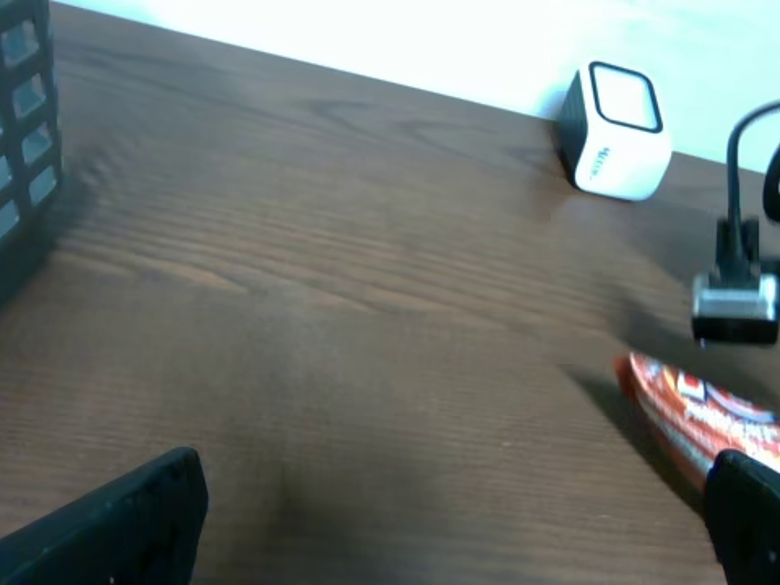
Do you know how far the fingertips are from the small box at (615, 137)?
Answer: About 44.2 cm
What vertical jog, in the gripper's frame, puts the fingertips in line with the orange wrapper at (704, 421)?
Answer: Down by 9.6 cm
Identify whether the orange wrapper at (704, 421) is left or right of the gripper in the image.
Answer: Right
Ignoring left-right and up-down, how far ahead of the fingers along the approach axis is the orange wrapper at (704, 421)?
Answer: About 13.2 cm
